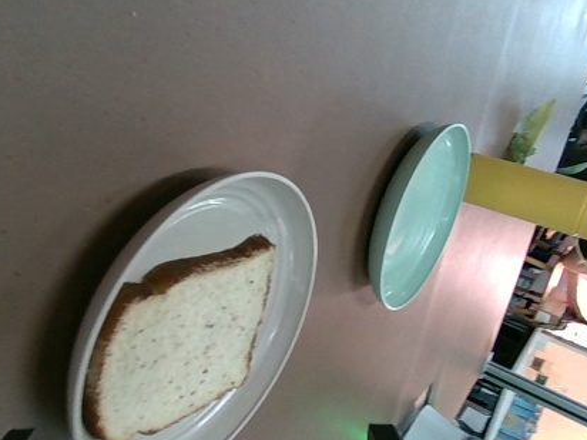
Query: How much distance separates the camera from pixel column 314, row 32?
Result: It's 344 millimeters away.
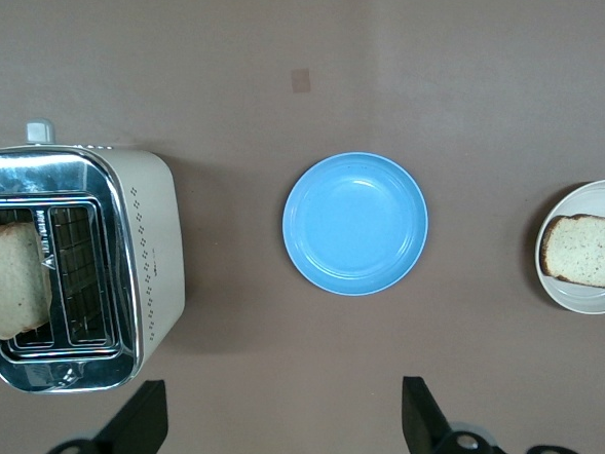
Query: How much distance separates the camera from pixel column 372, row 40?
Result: It's 523 millimeters away.
